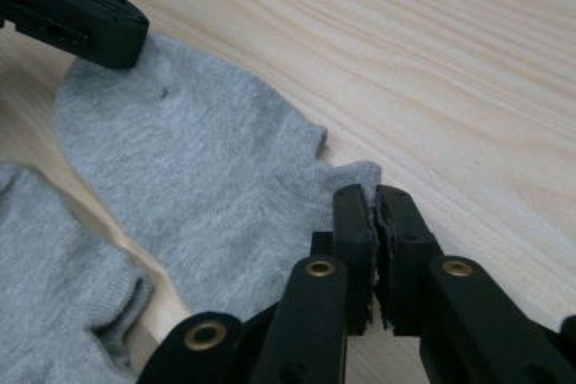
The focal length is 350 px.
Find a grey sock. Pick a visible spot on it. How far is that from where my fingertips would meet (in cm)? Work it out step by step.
Where the fingertips would meet: pixel (366, 212), depth ~ 11.2 cm
Grey sock: pixel (189, 144), depth ~ 14.2 cm
Ahead = object depth - fingertip depth = 14.2 - 11.2 = 3.0 cm
Right of the fingertips ~ -7.0 cm
Down from the fingertips ~ -2.6 cm
Distance = sqrt(ahead**2 + right**2 + down**2) = sqrt(3.0**2 + (-7.0)**2 + (-2.6)**2) = 8.0 cm
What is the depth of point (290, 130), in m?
0.134
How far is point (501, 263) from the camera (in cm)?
11.8
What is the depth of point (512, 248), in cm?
11.9
